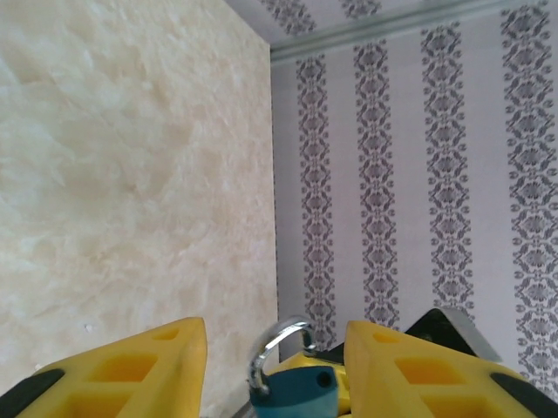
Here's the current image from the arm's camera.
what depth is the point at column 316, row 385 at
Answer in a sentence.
I'd estimate 0.143 m.
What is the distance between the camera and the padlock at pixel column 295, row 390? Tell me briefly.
Depth: 0.142 m.
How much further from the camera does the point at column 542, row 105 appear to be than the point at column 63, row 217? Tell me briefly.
Something like 0.277 m.
